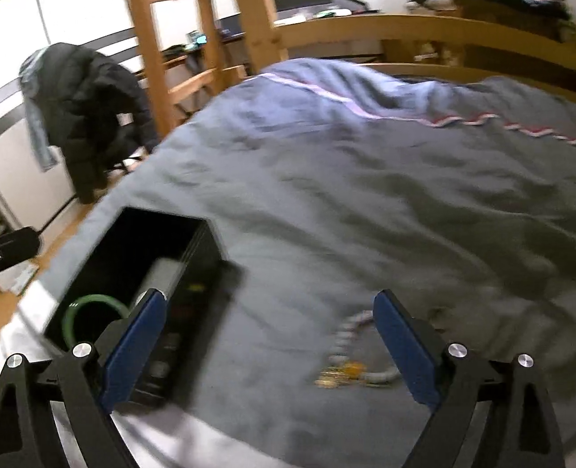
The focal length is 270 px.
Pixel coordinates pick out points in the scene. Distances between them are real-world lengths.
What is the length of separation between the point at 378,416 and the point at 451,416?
14.3 cm

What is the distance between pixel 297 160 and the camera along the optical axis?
1.105 feet

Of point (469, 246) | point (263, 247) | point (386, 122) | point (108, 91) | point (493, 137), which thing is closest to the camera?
point (469, 246)

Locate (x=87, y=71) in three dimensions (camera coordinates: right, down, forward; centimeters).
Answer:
(-85.5, -69.6, 79.2)

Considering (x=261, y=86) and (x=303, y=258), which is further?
(x=261, y=86)

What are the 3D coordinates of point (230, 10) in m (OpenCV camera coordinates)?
(-0.393, -1.625, 1.482)

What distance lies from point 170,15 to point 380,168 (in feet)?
7.96

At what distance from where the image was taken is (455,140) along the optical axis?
1.100 feet

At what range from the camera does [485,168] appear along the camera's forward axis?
0.902ft

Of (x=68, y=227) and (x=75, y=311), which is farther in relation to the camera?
(x=68, y=227)

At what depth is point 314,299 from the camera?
23.5 cm

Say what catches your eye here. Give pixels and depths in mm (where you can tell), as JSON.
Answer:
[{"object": "grey duvet", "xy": [382, 181], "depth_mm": 296}, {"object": "pale beaded bracelet", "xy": [361, 349]}]

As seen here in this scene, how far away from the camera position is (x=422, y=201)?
0.26 m

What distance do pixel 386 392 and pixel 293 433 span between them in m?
0.07

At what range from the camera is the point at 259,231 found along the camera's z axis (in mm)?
292

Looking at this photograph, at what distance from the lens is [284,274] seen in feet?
0.85

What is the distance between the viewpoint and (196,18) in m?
1.59

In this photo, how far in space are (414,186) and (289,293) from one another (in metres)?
0.17
